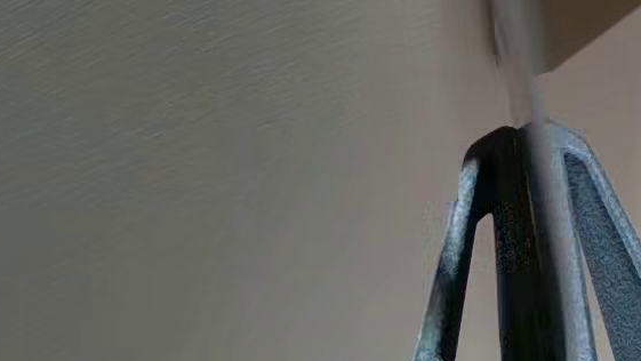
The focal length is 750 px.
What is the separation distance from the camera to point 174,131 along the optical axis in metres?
0.184

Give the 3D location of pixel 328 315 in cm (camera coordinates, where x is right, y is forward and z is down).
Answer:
(0.4, 26.6, 4.8)

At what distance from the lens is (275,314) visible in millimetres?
249

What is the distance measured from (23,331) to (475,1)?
0.480 feet

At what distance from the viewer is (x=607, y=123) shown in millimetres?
305

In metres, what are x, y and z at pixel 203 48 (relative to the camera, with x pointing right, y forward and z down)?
(-0.025, 0.175, -0.029)

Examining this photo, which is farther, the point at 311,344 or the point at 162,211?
the point at 311,344

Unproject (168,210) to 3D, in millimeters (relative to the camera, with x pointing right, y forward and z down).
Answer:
(-36, 198, 8)

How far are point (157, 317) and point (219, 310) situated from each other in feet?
0.067

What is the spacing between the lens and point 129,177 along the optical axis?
0.185 metres

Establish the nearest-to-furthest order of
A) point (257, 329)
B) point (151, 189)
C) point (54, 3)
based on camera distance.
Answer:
point (54, 3) → point (151, 189) → point (257, 329)

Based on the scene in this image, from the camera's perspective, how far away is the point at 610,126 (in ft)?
1.016

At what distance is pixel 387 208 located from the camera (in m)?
0.248

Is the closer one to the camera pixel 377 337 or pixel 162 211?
pixel 162 211

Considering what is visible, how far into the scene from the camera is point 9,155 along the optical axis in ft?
0.546

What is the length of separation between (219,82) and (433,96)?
0.072m

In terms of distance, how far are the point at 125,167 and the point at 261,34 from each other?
0.143 ft

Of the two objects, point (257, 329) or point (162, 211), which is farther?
point (257, 329)

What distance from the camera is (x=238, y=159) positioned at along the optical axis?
0.656 feet

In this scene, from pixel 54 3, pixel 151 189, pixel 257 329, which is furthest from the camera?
pixel 257 329

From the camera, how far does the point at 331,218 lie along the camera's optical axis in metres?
0.235

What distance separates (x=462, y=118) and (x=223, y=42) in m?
0.095

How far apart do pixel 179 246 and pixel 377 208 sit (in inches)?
2.65
